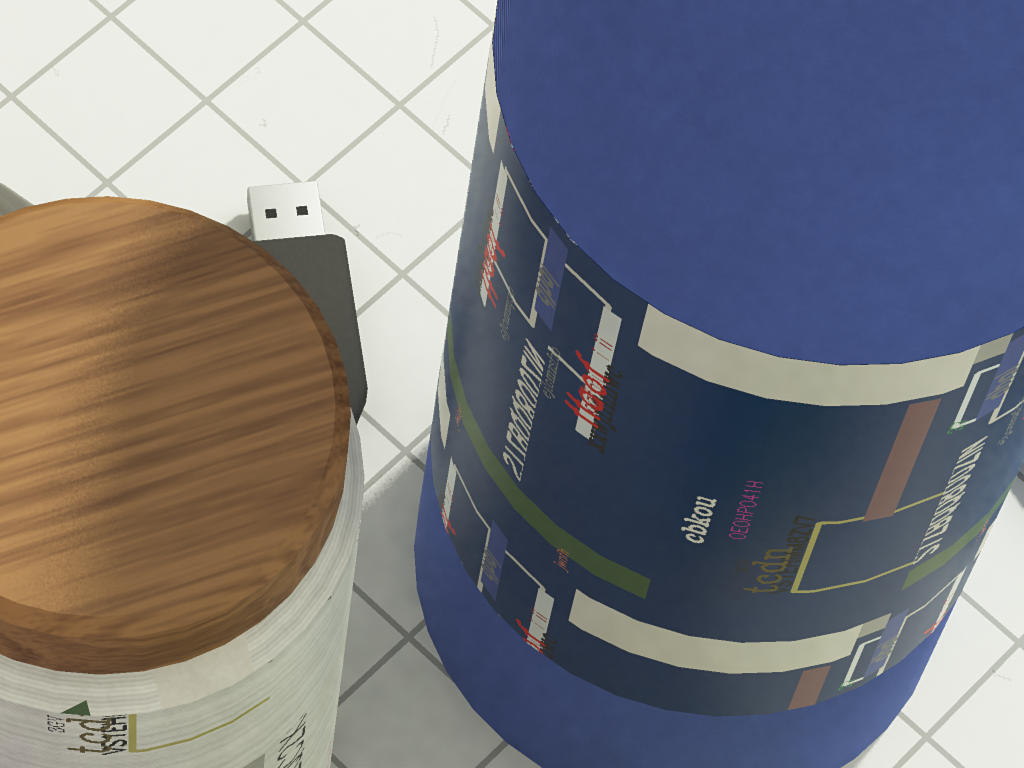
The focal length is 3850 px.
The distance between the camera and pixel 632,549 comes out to 53.6 centimeters.
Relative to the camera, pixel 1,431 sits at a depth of 46.8 centimeters.
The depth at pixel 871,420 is 49.2 centimeters.
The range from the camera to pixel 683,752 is 59.3 centimeters.
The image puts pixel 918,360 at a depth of 47.8 centimeters.
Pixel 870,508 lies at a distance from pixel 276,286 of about 9.1 centimeters.
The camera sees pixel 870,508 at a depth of 51.7 centimeters.
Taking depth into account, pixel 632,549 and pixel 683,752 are 6.7 centimeters apart.
